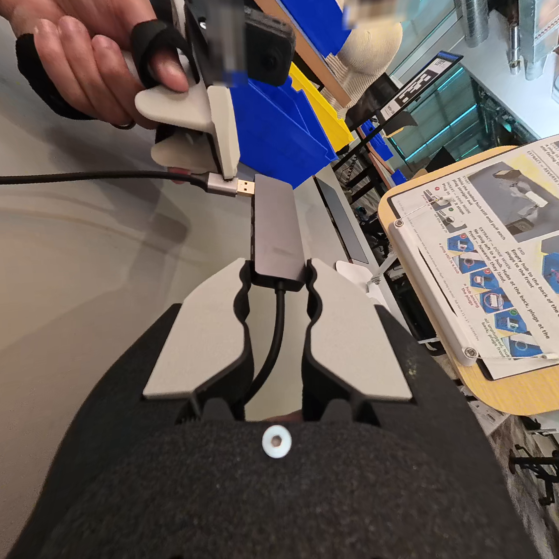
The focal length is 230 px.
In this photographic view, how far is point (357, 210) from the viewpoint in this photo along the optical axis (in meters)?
3.253

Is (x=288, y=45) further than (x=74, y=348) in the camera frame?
Yes

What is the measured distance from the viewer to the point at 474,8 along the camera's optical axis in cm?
390.6

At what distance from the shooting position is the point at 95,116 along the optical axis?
0.179 metres

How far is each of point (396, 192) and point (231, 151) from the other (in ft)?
1.065

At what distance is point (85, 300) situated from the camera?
0.159m

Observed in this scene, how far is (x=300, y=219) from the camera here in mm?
443

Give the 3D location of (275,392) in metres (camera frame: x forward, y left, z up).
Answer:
(0.228, 0.004, -0.110)

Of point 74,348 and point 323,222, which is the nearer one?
point 74,348

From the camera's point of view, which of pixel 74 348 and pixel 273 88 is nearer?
pixel 74 348

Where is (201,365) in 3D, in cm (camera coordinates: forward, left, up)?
(6.9, 2.3, -2.5)

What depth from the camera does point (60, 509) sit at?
4.3cm

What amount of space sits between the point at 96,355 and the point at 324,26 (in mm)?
1045

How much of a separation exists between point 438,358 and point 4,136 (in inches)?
147.33

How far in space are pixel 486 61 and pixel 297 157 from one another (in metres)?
6.671

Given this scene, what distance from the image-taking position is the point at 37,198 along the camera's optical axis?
16.7cm

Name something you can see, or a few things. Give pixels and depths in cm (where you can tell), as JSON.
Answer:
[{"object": "yellow bin", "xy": [320, 102]}, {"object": "grey table", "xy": [75, 272], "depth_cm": 16.2}, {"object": "wooden board", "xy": [512, 398], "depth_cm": 26.8}, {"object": "flat grey USB hub", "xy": [277, 224], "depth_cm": 15.2}, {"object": "black cable", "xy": [90, 175]}]

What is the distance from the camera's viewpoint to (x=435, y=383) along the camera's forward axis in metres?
0.065
